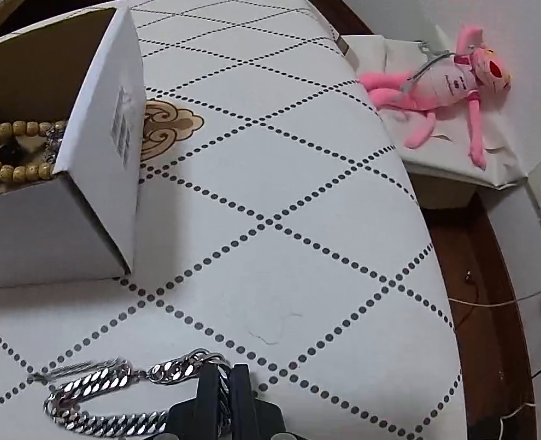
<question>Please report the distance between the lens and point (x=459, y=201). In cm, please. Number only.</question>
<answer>64.0</answer>
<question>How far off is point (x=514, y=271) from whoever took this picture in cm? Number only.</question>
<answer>57.5</answer>
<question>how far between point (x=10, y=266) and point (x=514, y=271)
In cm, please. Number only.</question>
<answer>78.6</answer>
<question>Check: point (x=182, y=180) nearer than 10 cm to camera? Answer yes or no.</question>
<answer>No.</answer>
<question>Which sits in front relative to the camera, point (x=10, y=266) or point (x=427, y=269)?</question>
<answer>point (x=10, y=266)</answer>
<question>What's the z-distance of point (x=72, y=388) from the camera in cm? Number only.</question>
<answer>10.7</answer>
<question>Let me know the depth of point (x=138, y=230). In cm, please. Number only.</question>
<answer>14.7</answer>
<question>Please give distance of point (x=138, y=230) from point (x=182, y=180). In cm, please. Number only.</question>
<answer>3.5</answer>
